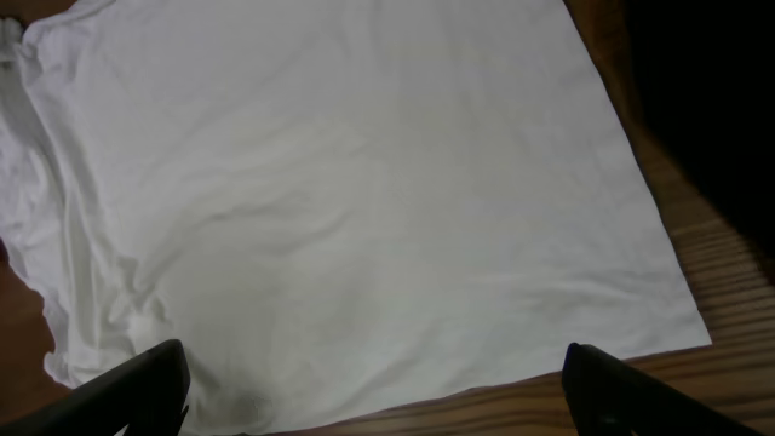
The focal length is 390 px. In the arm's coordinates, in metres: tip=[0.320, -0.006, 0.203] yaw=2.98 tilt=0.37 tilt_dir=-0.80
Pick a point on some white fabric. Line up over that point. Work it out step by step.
White fabric: pixel (323, 189)
Spot straight below the gripper: (471, 207)
Error right in the image ~ -0.124 m
Error up in the image ~ 0.007 m
Image right, in the arm's axes = (cos(yaw), sin(yaw)) = (cos(2.98), sin(2.98)) = (-0.987, 0.161)
Image up, in the arm's axes = (-sin(yaw), cos(yaw)) = (-0.161, -0.987)
Move = error right * image right + error up * image up = -0.124 * (-0.987, 0.161) + 0.007 * (-0.161, -0.987) = (0.121, -0.027) m
New position = tip + move = (0.320, -0.006) + (0.121, -0.027) = (0.441, -0.033) m
Distance to move = sqrt(0.121**2 + (-0.027)**2) = 0.124 m
Lined up before moving (within 0.02 m)? 0.124 >= 0.02, so no
